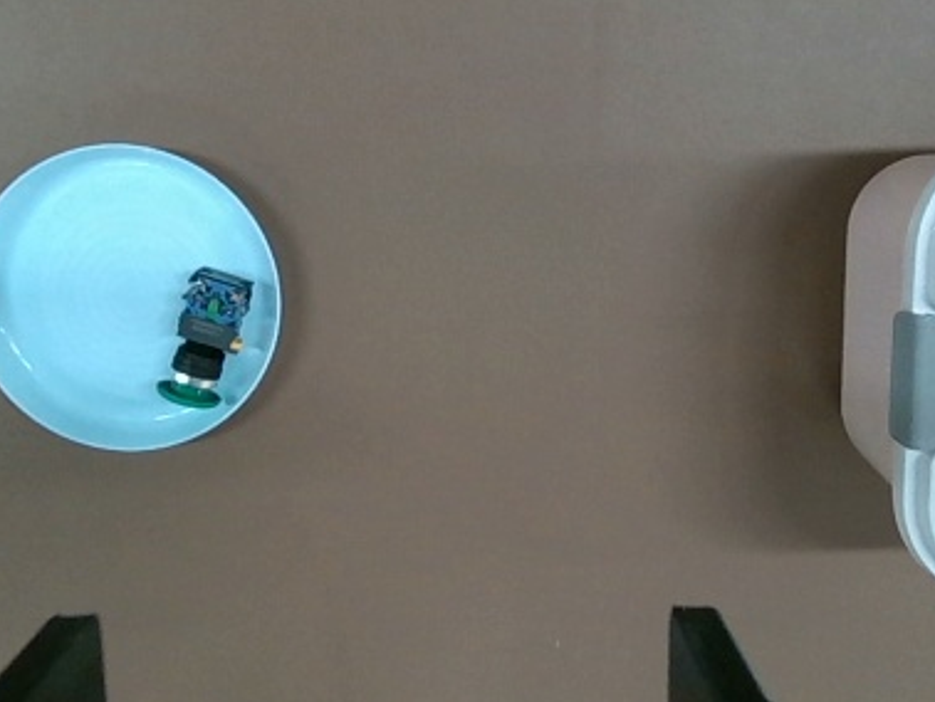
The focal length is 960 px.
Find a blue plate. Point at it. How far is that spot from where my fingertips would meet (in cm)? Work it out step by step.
Where the fingertips would meet: pixel (393, 627), depth ≈ 16.4 cm
Blue plate: pixel (85, 255), depth ≈ 57.5 cm
Forward = object depth − fingertip depth = 57.5 − 16.4 = 41.1 cm
Right of the fingertips ≈ -21.1 cm
Down from the fingertips ≈ -6.8 cm
Distance = √(forward² + right² + down²) = √(41.1² + (-21.1)² + (-6.8)²) = 46.7 cm
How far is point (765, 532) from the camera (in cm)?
61.2
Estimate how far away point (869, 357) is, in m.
0.51
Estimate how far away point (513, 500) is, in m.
0.61
